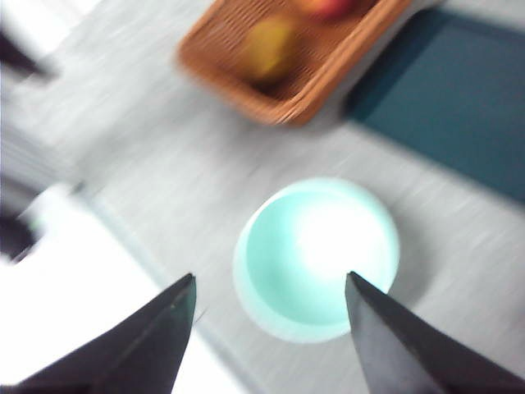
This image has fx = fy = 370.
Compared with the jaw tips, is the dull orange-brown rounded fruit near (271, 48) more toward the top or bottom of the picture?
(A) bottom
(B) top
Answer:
(B) top
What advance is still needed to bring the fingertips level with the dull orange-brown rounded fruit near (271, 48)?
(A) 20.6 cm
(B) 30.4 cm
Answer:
(B) 30.4 cm
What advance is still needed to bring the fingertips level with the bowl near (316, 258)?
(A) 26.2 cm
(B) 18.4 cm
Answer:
(B) 18.4 cm
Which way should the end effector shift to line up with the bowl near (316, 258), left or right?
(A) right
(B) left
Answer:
(A) right
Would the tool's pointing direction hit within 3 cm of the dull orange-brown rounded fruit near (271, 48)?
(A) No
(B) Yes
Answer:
(A) No
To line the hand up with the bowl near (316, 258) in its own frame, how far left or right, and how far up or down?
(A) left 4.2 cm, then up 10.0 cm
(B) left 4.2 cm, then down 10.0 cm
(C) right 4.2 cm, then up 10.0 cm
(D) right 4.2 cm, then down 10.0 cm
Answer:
(D) right 4.2 cm, then down 10.0 cm
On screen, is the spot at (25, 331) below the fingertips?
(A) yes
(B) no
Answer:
(A) yes
